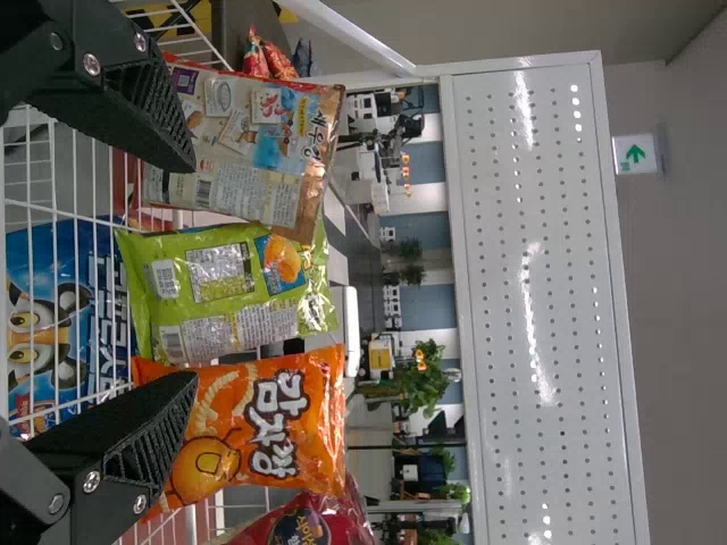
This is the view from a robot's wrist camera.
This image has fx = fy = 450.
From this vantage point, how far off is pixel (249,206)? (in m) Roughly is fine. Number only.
0.47

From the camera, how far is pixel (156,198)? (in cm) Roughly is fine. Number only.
48

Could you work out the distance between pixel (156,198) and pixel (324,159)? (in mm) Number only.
187

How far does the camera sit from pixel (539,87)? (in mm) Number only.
529

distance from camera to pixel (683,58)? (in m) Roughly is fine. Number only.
2.19

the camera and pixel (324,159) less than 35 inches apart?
Yes

